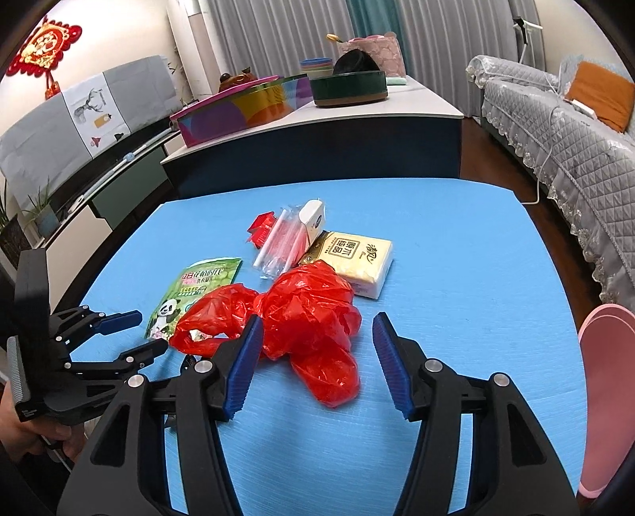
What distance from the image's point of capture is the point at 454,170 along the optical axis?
30.2cm

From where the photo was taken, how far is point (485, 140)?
1157 millimetres

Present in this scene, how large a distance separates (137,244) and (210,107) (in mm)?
293

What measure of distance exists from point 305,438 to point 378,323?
0.099 m

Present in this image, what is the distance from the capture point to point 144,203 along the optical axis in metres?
1.221

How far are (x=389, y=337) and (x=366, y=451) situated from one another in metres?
0.091

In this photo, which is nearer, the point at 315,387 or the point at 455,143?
the point at 315,387

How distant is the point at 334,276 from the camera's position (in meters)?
0.157

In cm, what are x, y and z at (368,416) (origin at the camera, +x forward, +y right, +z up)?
(13.5, 3.3, -10.3)

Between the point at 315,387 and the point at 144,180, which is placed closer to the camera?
the point at 315,387

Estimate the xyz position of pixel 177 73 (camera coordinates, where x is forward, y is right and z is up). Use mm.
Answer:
(1317, -1157, 1553)

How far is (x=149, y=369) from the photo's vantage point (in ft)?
0.621

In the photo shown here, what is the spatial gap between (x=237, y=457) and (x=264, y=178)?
40.1 cm

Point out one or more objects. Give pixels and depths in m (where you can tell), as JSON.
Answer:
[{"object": "yellow tissue pack", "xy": [353, 258], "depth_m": 0.202}, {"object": "crumpled red plastic bag", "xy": [302, 318], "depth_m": 0.124}, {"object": "dark counter", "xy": [318, 131], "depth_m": 0.322}, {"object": "clear wrapper", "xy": [282, 242]}, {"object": "colourful box", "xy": [242, 107], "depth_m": 0.348}, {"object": "grey covered sofa", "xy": [576, 131]}]

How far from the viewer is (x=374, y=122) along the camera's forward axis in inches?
11.41

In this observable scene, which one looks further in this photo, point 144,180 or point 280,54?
point 280,54

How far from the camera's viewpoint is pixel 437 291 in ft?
0.624

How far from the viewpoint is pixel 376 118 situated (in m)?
0.285
